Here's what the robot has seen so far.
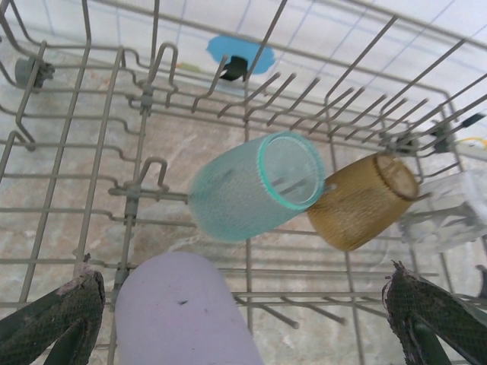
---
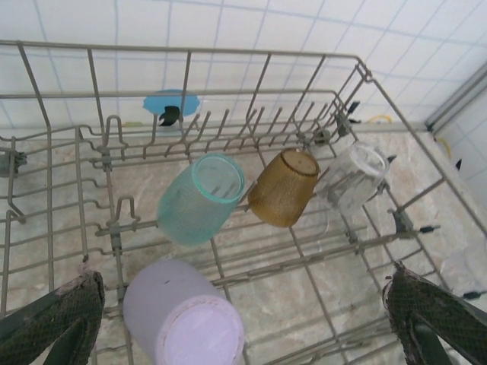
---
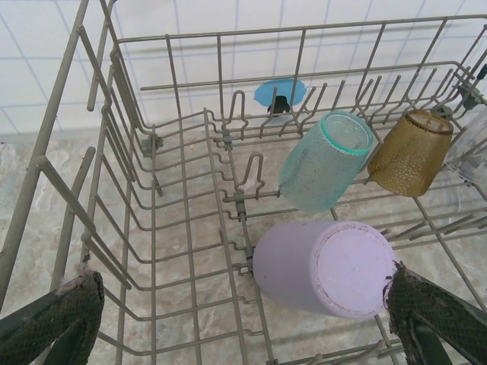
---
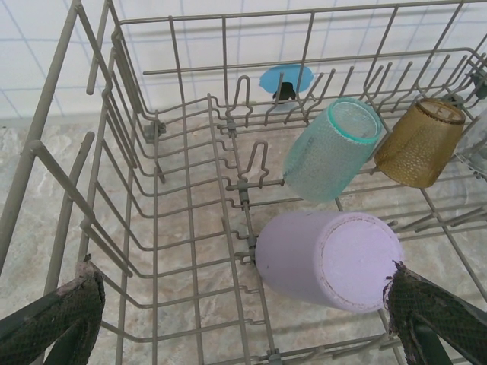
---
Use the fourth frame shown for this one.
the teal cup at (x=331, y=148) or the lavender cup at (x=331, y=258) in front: the lavender cup
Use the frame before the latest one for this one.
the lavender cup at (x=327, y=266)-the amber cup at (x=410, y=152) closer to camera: the lavender cup
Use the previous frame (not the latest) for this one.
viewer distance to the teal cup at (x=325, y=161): 0.283m
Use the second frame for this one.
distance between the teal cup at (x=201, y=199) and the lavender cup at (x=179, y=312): 0.107m
